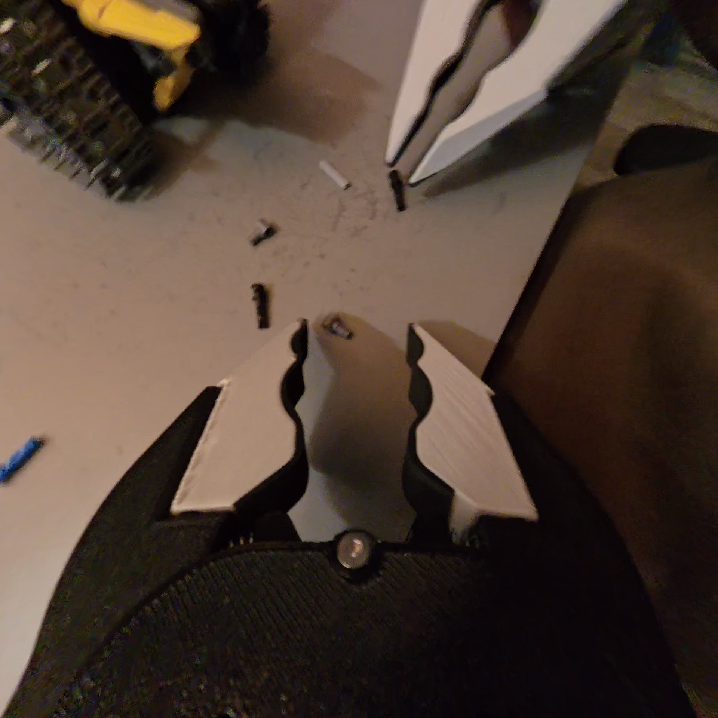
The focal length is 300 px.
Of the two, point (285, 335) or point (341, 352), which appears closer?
point (285, 335)

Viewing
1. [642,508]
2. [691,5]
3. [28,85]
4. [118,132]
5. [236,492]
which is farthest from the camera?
[691,5]

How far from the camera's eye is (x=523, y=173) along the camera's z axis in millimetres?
189

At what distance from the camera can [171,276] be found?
16.7 cm

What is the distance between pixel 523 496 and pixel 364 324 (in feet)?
0.372

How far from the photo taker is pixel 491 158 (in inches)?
7.55

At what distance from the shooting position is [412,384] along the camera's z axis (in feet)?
0.357

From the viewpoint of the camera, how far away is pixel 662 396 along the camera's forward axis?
0.380 feet

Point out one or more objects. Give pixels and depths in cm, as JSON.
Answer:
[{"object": "black pin", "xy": [260, 305], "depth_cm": 15.9}, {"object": "small grey connector", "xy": [262, 233], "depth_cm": 17.0}, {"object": "short pale axle", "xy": [334, 175], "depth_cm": 18.2}, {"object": "grey table", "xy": [116, 310], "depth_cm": 16.2}]

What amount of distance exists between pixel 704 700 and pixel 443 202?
0.222m

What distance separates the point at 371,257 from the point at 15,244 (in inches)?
7.94

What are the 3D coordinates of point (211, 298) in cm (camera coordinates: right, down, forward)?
(-8.0, -3.3, 16.4)

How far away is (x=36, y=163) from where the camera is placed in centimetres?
18.5

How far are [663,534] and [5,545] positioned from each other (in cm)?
25.8

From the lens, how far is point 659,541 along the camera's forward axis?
98mm

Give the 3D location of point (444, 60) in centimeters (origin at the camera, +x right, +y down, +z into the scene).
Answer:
(3.7, -13.1, 13.2)

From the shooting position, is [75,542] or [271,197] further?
[271,197]

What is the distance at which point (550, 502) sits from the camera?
0.209ft
